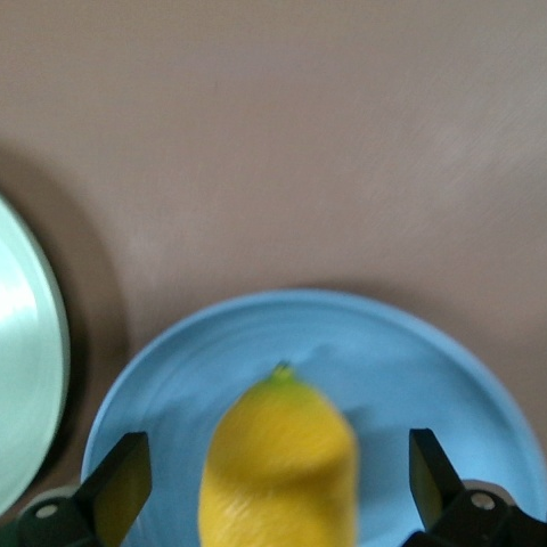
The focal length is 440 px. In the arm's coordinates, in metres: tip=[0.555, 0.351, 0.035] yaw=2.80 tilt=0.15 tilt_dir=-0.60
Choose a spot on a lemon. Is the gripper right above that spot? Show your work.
Lemon: at (279, 467)
Where the gripper would land: (281, 435)
Error right in the image ≈ 0.000 m
Error up in the image ≈ -0.007 m
Image right, in the arm's axes = (cos(yaw), sin(yaw)) = (cos(2.80), sin(2.80)) = (-0.942, 0.335)
Image up, in the arm's axes = (-sin(yaw), cos(yaw)) = (-0.335, -0.942)
Move = error right · image right + error up · image up = 0.000 · (-0.942, 0.335) + (-0.007) · (-0.335, -0.942) = (0.002, 0.007) m
Target = tip + move = (0.555, 0.351) + (0.002, 0.007) = (0.557, 0.358) m
Distance to move = √(0.002² + 0.007²) = 0.007 m
Lined up (within 0.02 m)? 0.007 < 0.02, so yes
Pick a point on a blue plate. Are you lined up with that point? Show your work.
Blue plate: at (422, 365)
Where the gripper would land: (281, 435)
Error right in the image ≈ 0.053 m
Error up in the image ≈ 0.020 m
Image right, in the arm's axes = (cos(yaw), sin(yaw)) = (cos(2.80), sin(2.80)) = (-0.942, 0.335)
Image up, in the arm's axes = (-sin(yaw), cos(yaw)) = (-0.335, -0.942)
Move = error right · image right + error up · image up = 0.053 · (-0.942, 0.335) + 0.020 · (-0.335, -0.942) = (-0.057, -0.001) m
Target = tip + move = (0.555, 0.351) + (-0.057, -0.001) = (0.498, 0.350) m
Distance to move = √((-0.057)² + (-0.001)²) = 0.057 m
Lined up (within 0.02 m)? 0.057 ≥ 0.02, so no
